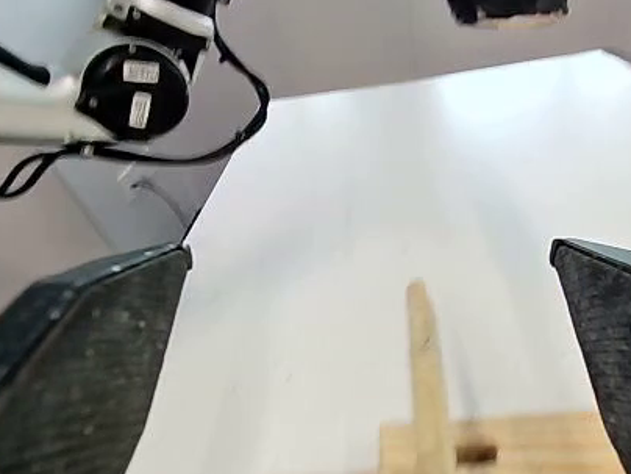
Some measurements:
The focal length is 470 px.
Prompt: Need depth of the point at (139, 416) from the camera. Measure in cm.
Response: Around 8.5 centimeters

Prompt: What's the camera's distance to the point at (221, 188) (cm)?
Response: Around 71.6 centimeters

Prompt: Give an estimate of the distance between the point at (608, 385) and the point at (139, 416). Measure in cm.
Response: Around 8.1 centimeters

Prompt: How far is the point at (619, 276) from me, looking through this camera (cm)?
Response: Around 7.3 centimeters

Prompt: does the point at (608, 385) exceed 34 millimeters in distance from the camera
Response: Yes

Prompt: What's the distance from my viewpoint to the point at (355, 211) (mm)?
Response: Around 580 millimeters

